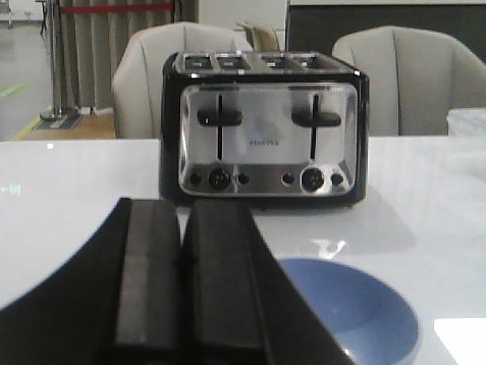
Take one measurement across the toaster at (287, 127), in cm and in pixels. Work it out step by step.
Actual size ≈ 25.4 cm
Endpoints: (161, 126), (367, 128)
Apparent size = √((367 - 161)² + (128 - 126)²) = 206 px
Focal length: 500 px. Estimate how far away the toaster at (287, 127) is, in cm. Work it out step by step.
Distance = focal length · actual size / apparent size = 500 · 25.4 / 206 = 61.7 cm
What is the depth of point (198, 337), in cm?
7.2
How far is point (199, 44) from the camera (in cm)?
155.1
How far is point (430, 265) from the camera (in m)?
0.518
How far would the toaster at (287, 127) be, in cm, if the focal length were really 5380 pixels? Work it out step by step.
Distance = focal length · actual size / apparent size = 5380 · 25.4 / 206 = 663.4 cm
